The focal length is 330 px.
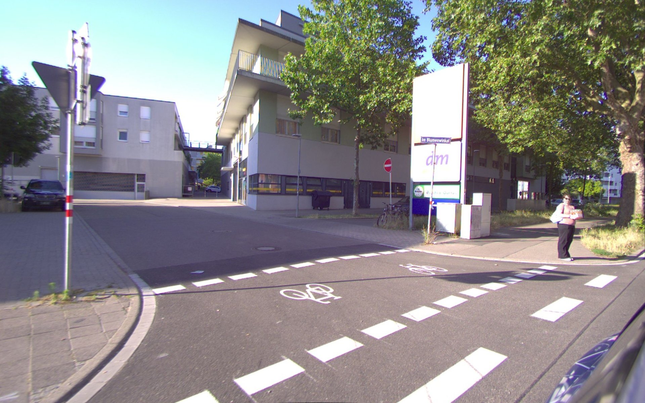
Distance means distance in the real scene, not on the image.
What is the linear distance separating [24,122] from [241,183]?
16.8 meters

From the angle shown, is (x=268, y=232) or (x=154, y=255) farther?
(x=268, y=232)

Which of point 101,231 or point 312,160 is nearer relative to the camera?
point 101,231

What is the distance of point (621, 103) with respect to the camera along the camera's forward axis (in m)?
13.6

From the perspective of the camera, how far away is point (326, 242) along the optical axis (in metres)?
9.73

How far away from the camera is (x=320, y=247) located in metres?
8.96

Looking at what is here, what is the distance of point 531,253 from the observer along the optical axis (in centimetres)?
895

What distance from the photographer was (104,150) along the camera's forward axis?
130ft

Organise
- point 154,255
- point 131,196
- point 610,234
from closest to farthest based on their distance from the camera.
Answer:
point 154,255 < point 610,234 < point 131,196

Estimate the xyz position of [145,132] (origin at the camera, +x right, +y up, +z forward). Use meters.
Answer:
(-21.34, 7.80, 41.24)

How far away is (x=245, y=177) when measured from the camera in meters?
28.2

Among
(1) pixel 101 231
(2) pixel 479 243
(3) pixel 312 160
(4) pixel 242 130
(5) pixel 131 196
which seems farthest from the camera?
(5) pixel 131 196

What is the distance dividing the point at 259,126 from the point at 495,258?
17590mm

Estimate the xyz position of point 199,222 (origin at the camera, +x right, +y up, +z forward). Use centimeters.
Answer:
(-512, -103, 1432)

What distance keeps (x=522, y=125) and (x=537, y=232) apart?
21.7m

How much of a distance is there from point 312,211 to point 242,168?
1128cm

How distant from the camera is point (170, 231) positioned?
36.5 ft

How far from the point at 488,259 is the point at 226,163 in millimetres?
45420

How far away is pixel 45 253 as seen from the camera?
725cm

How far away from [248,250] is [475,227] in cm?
774

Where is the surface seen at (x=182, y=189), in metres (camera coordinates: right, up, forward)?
(-17.60, 0.98, 43.14)

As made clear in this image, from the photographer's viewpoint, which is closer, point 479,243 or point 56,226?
point 479,243

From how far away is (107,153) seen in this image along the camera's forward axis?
39791 mm
